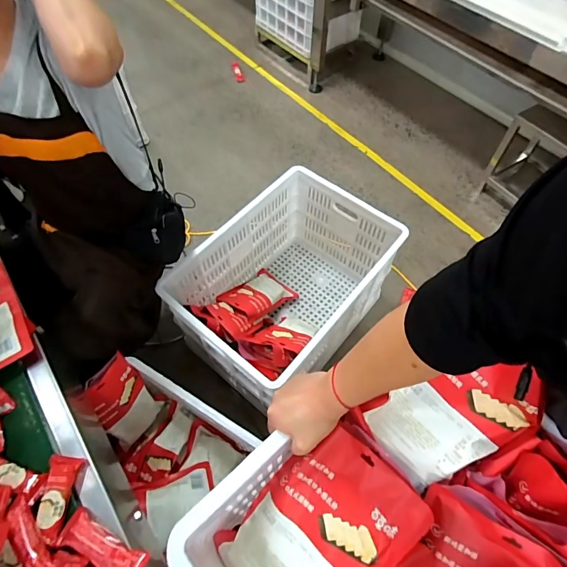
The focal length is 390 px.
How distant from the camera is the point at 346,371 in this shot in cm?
41.3

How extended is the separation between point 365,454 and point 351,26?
2.249 m

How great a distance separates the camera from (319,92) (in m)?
2.133

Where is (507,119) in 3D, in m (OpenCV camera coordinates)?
(1.115, -0.818, 1.924)

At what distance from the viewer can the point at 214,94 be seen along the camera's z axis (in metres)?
2.082

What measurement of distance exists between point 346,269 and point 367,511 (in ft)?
3.589

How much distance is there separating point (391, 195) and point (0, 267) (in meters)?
1.489

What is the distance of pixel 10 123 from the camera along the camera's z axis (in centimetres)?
72.3

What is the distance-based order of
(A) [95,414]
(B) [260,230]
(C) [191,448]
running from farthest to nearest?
(B) [260,230] > (C) [191,448] > (A) [95,414]

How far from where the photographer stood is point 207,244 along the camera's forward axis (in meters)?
1.132

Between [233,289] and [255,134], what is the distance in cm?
99.7

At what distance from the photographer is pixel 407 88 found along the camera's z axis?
219.4 centimetres

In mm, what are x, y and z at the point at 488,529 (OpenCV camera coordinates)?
(247, 297, 467)

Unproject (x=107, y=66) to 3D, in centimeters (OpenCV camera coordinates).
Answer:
(-24.7, -30.5, 54.2)

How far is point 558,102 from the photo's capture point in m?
1.337

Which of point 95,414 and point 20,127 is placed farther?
point 95,414

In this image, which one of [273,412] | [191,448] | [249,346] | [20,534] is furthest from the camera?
[249,346]

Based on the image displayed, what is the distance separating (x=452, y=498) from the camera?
0.485 m

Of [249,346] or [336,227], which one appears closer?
[249,346]

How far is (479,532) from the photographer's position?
47.2 cm

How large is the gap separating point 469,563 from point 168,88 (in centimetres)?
231.4

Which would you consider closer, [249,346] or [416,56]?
[249,346]

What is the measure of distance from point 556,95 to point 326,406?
4.826 feet
